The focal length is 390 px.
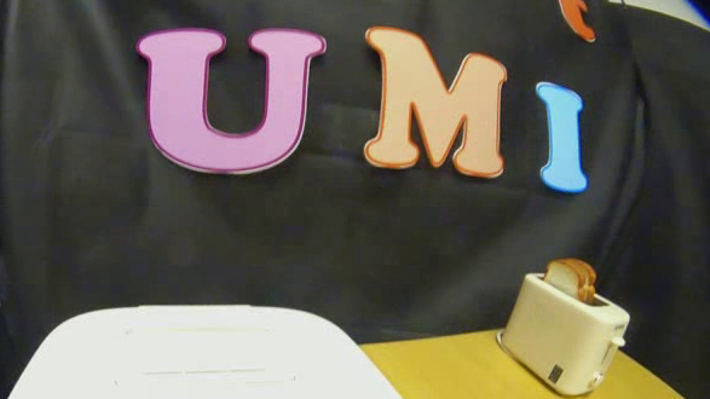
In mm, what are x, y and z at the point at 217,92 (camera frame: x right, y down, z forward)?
(-201, -200, 567)

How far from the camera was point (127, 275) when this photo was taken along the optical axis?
20.33 inches

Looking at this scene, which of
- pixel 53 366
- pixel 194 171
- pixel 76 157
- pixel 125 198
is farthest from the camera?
pixel 194 171

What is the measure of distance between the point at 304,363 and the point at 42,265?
1.566 feet

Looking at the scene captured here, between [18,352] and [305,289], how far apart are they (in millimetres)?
527

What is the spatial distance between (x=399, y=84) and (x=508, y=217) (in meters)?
0.373

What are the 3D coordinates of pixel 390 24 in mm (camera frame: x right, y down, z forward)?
(89, -354, 629)

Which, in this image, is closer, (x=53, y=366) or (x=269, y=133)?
(x=53, y=366)

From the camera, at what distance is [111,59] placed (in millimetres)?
498

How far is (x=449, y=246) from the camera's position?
2.437 feet

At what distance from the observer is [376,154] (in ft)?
2.146

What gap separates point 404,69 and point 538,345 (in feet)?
1.827

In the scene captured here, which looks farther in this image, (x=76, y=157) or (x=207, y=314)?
(x=76, y=157)

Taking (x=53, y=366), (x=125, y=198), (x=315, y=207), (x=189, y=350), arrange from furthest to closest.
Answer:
(x=315, y=207)
(x=125, y=198)
(x=189, y=350)
(x=53, y=366)

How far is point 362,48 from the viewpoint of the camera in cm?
61.8

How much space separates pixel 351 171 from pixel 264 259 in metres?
0.223

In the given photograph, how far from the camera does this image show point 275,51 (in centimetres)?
57.7

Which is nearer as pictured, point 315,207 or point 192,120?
point 192,120

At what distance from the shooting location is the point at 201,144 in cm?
56.2

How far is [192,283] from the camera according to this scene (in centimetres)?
57.1

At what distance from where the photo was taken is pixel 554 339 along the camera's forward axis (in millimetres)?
534

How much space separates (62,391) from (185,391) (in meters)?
0.071

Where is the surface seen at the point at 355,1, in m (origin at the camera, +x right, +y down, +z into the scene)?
(0.035, -0.399, 0.609)
